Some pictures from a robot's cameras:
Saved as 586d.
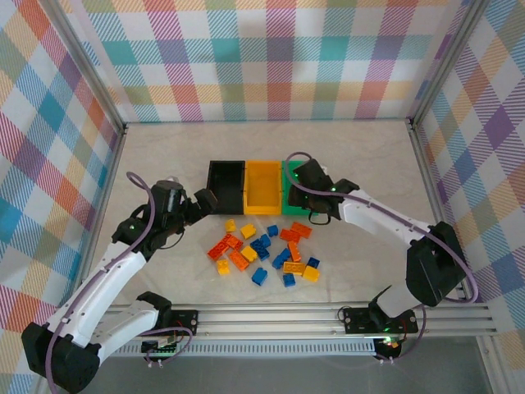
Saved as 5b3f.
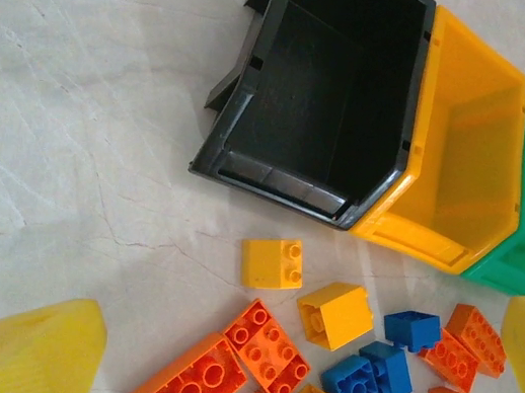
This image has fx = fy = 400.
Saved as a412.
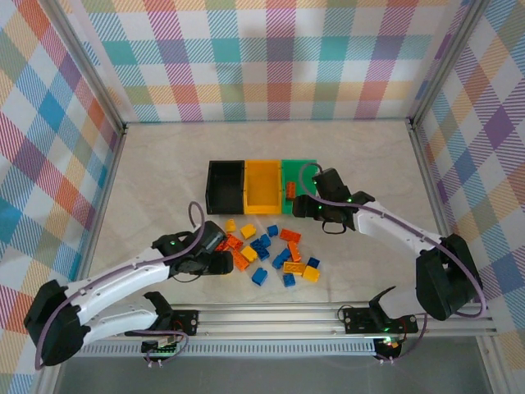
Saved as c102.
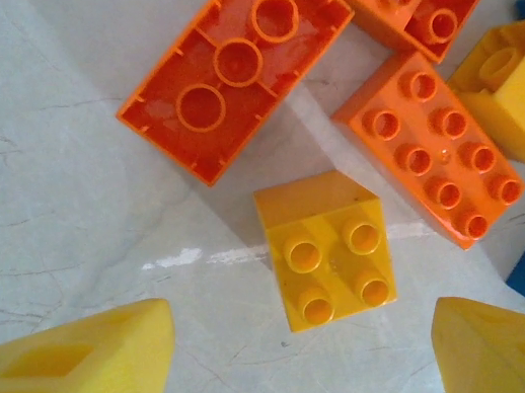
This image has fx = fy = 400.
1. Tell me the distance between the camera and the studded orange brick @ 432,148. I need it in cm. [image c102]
Roughly 12.7 centimeters
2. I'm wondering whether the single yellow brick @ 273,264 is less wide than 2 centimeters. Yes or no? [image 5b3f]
No
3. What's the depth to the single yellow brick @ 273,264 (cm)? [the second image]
Roughly 25.9 centimeters
